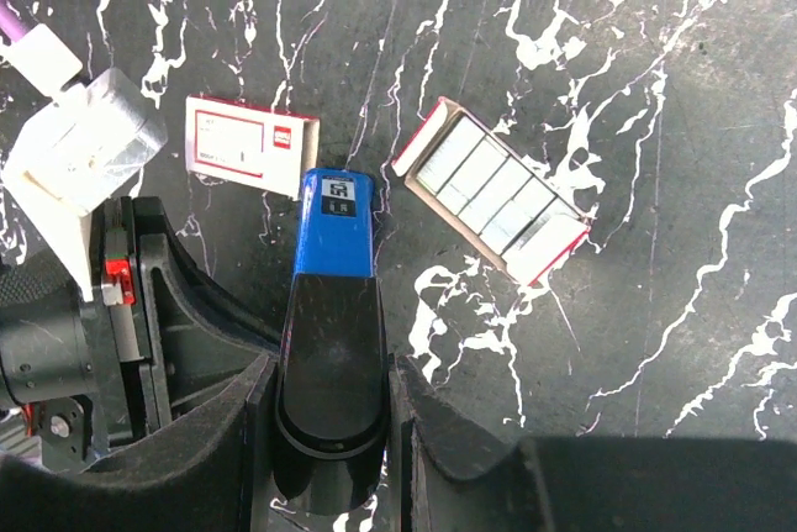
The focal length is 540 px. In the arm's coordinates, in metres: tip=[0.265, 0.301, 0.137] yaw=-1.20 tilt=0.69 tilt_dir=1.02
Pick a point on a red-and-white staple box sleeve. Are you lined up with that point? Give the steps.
Red-and-white staple box sleeve: at (252, 142)
Where the gripper would land if it went straight down: (456, 262)
Offset right in the image ≈ -0.097 m
Offset up in the image ≈ 0.053 m
Image right, in the arm's axes = (cos(yaw), sin(yaw)) = (cos(-1.20), sin(-1.20)) = (0.362, -0.932)
Image up, in the arm's axes = (-sin(yaw), cos(yaw)) = (0.932, 0.362)
Move = offset right × image right + offset up × image up = -0.097 × (0.362, -0.932) + 0.053 × (0.932, 0.362) = (0.014, 0.110) m
Goal = tip + move = (0.265, 0.301) + (0.014, 0.110) = (0.279, 0.411) m
Length of the move = √(0.014² + 0.110²) = 0.111 m
Lined up (within 0.02 m)? 0.111 ≥ 0.02, so no
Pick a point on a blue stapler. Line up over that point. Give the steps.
Blue stapler: at (337, 222)
Where the gripper would land if it went straight down: (456, 262)
Offset right in the image ≈ -0.023 m
Offset up in the image ≈ 0.029 m
Image right, in the arm's axes = (cos(yaw), sin(yaw)) = (cos(-1.20), sin(-1.20)) = (0.362, -0.932)
Image up, in the arm's axes = (-sin(yaw), cos(yaw)) = (0.932, 0.362)
Move = offset right × image right + offset up × image up = -0.023 × (0.362, -0.932) + 0.029 × (0.932, 0.362) = (0.019, 0.032) m
Goal = tip + move = (0.265, 0.301) + (0.019, 0.032) = (0.284, 0.333) m
Length of the move = √(0.019² + 0.032²) = 0.037 m
Already lined up (within 0.02 m)? 0.037 ≥ 0.02, so no
